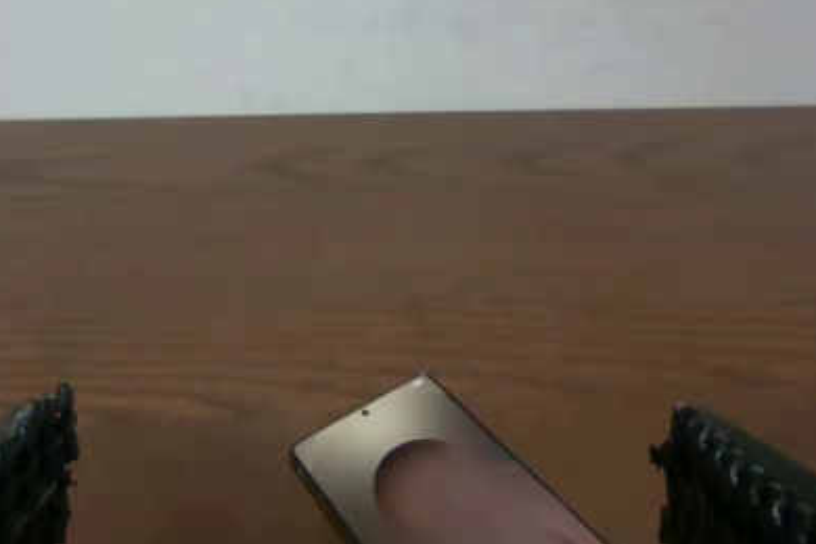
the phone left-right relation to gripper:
right
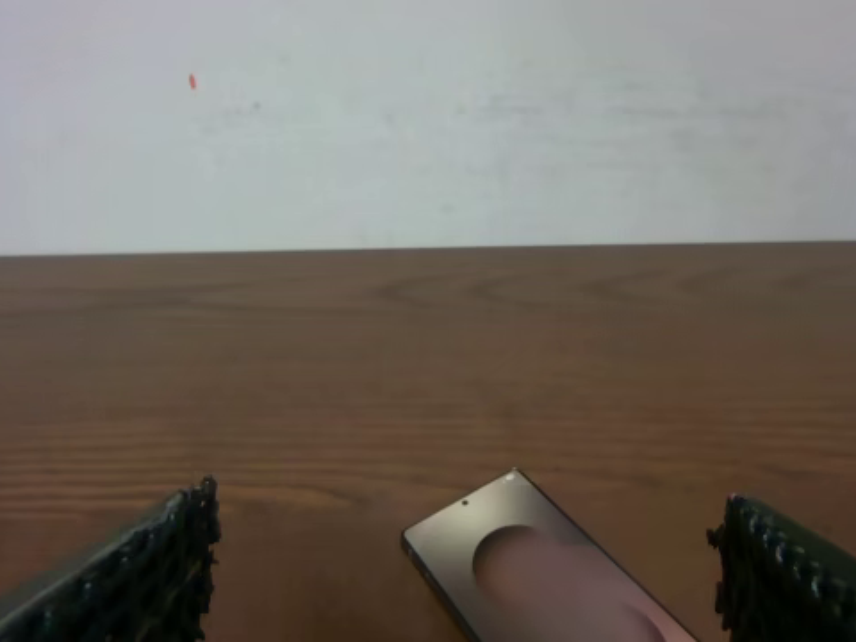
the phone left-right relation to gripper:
right
